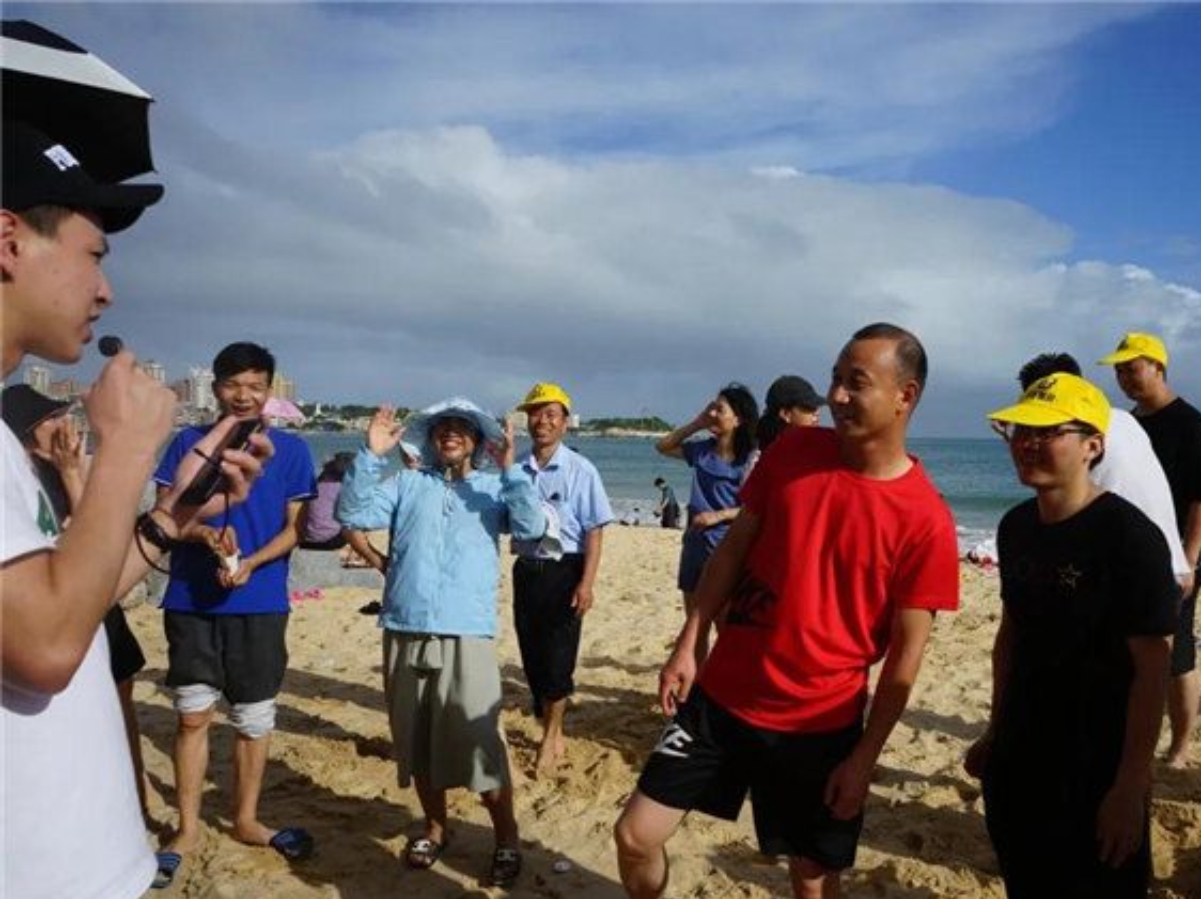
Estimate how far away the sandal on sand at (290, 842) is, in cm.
394.1
